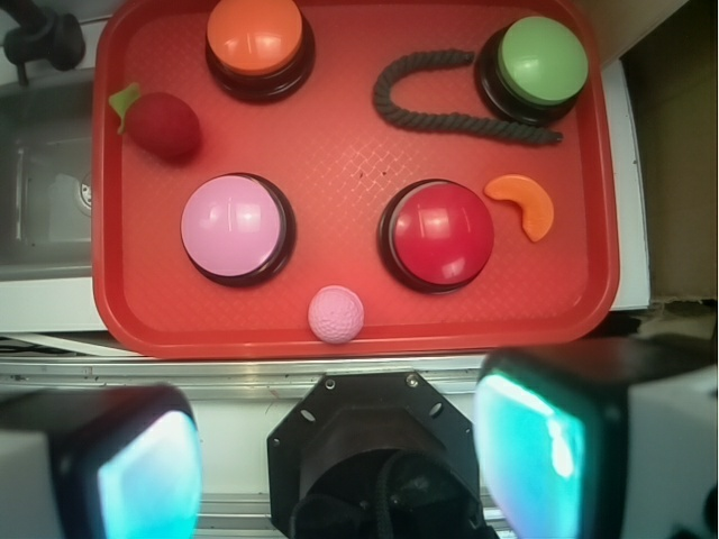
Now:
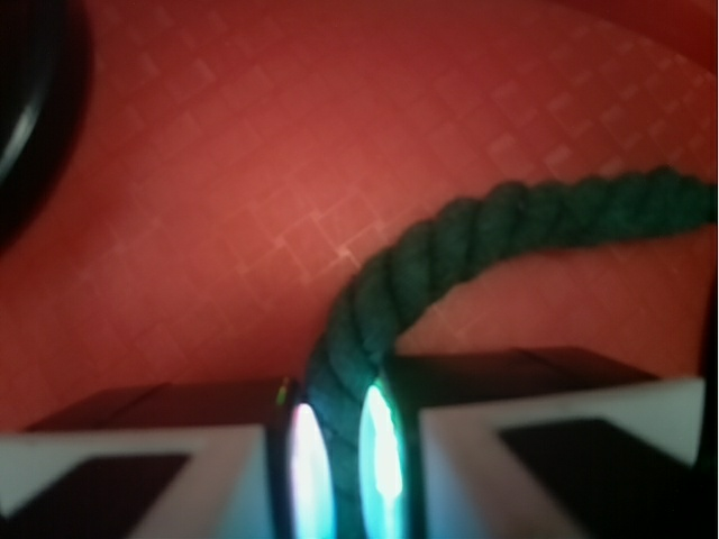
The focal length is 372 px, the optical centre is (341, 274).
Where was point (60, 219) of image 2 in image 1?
[316, 74]
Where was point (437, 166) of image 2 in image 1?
[399, 48]
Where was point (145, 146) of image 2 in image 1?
[332, 55]
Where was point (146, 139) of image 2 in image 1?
[332, 54]
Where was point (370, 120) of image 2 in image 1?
[382, 41]
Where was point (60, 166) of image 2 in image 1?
[313, 63]
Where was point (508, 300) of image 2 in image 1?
[421, 74]
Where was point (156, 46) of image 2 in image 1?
[327, 32]
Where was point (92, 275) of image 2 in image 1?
[328, 84]
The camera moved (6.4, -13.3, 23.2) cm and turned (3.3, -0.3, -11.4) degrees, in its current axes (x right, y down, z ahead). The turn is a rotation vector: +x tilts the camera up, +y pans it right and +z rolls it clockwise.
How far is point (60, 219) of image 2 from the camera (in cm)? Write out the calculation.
In image 1: (316, 74)
Lens distortion: too large to triangulate
Depth ~ 6.5 cm
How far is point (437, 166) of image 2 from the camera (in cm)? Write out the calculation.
In image 1: (399, 48)
Lens distortion: too large to triangulate
Depth ~ 6.8 cm
